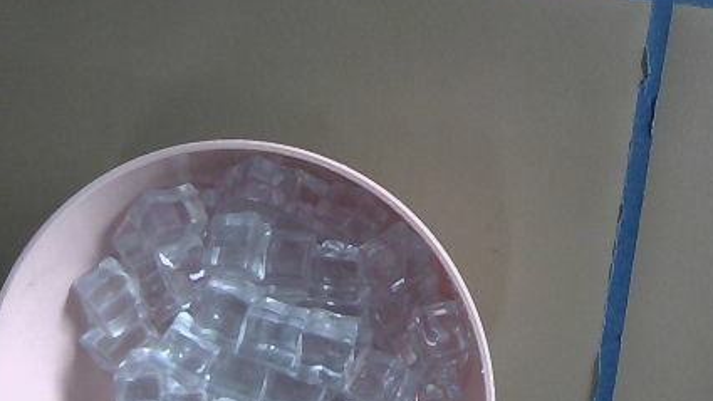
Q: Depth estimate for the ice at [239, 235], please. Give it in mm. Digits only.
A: 333
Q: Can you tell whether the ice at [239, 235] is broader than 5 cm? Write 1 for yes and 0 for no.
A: 0
